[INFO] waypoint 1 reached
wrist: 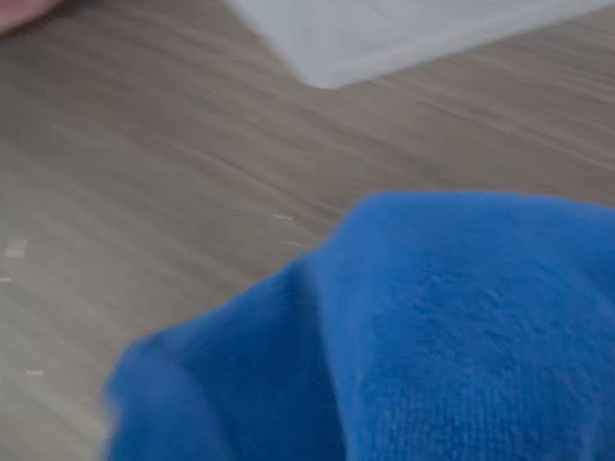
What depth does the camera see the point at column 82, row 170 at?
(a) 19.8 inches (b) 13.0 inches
(b)
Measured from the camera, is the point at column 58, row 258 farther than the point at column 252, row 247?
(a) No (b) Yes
(b)
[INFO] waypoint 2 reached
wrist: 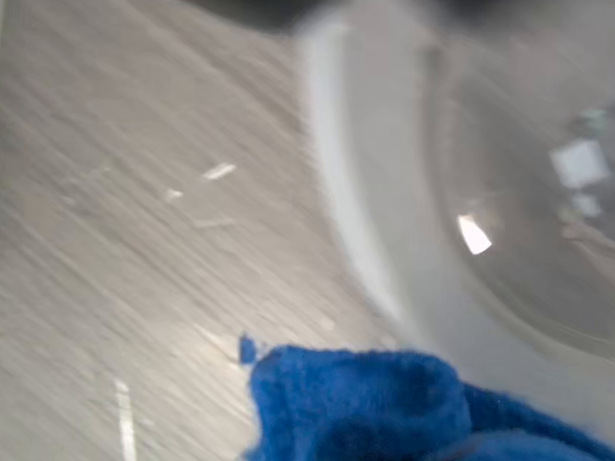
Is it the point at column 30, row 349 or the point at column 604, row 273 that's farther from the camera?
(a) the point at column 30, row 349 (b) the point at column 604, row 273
(a)
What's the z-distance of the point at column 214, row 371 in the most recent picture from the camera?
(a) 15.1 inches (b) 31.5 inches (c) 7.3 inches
(c)
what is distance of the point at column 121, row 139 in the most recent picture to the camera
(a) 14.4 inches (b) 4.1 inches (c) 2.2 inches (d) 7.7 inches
(d)
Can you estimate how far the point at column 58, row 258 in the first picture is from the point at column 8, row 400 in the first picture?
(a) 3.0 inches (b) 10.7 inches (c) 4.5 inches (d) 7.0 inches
(a)
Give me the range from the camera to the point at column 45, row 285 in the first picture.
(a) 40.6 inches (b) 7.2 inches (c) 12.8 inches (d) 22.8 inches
(c)
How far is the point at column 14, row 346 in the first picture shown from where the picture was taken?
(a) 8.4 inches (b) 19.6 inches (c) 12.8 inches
(c)
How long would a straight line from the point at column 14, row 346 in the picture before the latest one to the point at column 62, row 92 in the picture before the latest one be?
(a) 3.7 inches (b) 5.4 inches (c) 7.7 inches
(b)
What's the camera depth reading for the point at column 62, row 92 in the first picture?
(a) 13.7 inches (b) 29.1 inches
(a)
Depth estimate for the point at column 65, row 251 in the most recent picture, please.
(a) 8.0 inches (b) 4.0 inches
(a)
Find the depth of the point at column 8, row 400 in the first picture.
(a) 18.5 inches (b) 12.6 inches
(b)
